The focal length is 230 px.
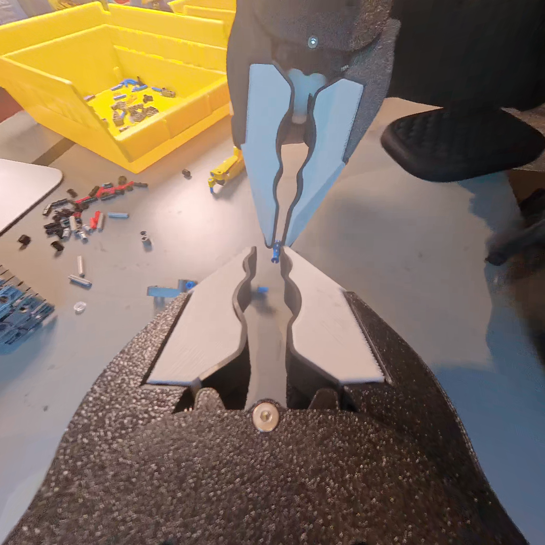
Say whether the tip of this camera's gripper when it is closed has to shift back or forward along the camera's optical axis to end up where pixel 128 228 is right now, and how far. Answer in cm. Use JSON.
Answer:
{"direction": "forward", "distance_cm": 9.7}

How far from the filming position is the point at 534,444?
14.0 centimetres

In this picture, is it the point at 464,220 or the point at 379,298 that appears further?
the point at 464,220

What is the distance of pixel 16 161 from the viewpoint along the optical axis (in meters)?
0.325

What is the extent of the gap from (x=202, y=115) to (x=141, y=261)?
0.734ft

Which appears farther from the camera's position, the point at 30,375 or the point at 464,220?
the point at 464,220

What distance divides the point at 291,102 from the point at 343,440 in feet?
0.509

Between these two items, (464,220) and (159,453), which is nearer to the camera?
(159,453)

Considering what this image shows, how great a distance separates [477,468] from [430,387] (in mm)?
18

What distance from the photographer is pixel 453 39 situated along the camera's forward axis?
0.200 meters

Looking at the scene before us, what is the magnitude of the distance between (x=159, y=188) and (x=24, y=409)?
9.36 inches

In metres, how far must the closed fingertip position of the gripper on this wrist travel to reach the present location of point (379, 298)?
0.107

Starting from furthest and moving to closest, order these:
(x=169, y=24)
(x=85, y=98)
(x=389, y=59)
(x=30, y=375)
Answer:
(x=85, y=98)
(x=169, y=24)
(x=30, y=375)
(x=389, y=59)

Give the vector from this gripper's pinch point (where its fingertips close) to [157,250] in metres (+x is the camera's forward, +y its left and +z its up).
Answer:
(0.079, 0.116, 0.008)

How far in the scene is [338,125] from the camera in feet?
0.432

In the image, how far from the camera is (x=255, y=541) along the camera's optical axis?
1.44 inches

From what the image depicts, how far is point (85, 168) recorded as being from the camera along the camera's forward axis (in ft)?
1.019

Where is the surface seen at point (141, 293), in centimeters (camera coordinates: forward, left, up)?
(20.6, 11.8, -1.9)

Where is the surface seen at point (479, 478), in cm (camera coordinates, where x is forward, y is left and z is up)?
(4.7, -4.2, -4.2)

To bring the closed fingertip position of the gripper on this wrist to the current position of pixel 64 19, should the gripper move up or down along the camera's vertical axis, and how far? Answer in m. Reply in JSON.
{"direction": "up", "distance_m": 0.378}

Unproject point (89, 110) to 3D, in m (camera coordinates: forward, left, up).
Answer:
(0.222, 0.177, 0.157)

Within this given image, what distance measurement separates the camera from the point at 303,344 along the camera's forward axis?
2.93 inches

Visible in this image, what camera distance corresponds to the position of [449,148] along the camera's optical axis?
0.268 meters

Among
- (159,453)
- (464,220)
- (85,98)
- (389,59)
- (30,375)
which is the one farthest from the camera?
(85,98)

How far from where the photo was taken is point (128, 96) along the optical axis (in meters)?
0.405

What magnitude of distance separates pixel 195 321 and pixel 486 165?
1.167 feet

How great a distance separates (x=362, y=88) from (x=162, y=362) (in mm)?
164
